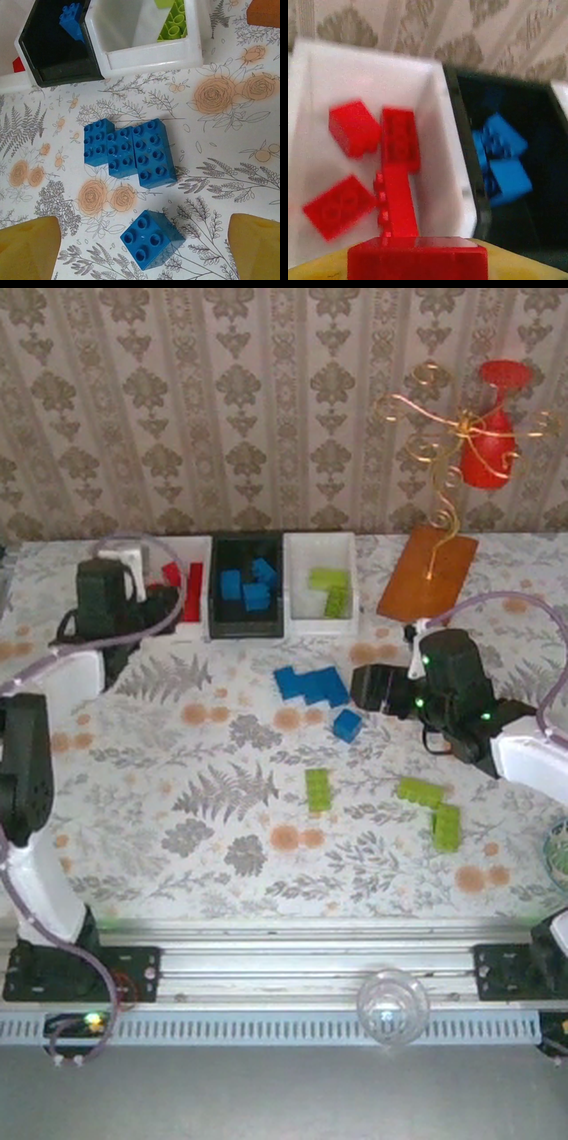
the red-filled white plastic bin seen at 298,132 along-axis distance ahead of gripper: 0.098 m
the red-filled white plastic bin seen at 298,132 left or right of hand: left
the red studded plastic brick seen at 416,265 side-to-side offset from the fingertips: left: 0.001 m
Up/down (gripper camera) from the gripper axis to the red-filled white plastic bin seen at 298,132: up
